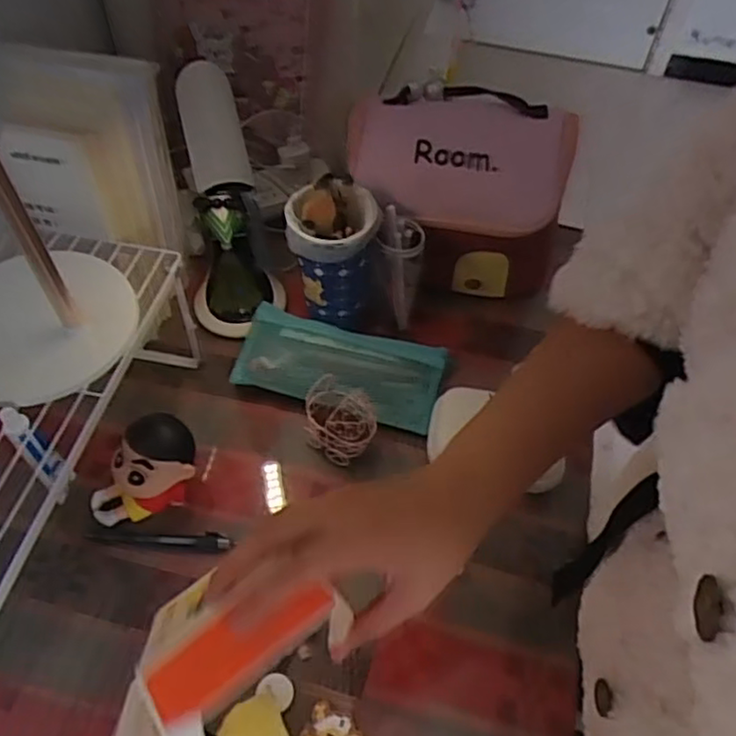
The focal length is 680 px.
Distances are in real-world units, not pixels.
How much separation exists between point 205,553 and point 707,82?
239.6 centimetres

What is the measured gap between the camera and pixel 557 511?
624 mm

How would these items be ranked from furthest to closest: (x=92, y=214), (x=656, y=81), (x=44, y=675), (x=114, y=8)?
(x=656, y=81) > (x=114, y=8) > (x=92, y=214) > (x=44, y=675)

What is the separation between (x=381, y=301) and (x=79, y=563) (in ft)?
1.241

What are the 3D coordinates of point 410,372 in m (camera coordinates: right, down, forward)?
(0.044, 0.005, 0.698)

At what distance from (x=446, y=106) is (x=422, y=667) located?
0.529 metres

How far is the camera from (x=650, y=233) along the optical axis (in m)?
0.355

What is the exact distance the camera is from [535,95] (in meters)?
2.174

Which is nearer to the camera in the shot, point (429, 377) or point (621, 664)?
point (621, 664)

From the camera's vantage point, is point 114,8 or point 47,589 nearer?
point 47,589

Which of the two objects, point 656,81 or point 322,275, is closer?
point 322,275

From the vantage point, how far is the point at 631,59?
229.1cm

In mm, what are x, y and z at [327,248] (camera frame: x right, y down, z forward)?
(-37, -109, 612)

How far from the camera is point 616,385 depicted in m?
0.393

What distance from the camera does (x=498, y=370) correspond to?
2.398 ft

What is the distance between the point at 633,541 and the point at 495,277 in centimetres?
39.0

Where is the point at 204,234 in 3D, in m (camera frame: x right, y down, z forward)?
(-0.170, -0.139, 0.699)

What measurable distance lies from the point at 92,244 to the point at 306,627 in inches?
15.86

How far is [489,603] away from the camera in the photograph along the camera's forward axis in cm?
57.1

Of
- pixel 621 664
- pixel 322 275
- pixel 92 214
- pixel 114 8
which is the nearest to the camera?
pixel 621 664

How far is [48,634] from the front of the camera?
0.550 meters

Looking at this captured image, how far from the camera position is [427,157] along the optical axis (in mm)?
671

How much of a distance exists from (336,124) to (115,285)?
39.4cm
